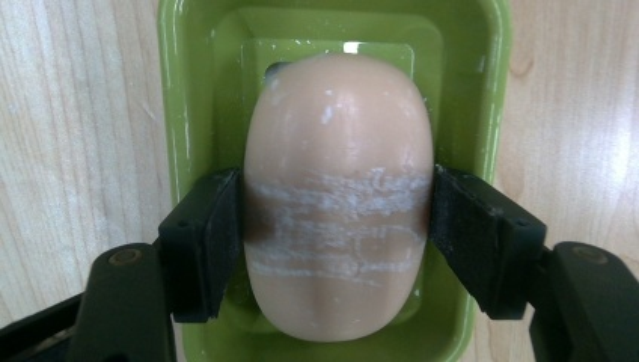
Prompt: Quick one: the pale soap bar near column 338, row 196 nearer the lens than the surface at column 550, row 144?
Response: yes

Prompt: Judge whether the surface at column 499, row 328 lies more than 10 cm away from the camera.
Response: yes

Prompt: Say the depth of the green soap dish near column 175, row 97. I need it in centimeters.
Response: approx. 8.3 cm

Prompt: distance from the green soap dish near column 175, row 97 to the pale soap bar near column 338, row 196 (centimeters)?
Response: approx. 4.9 cm

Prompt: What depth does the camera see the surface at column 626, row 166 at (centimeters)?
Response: approx. 13.9 cm

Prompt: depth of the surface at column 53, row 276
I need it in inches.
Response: approx. 4.8 in

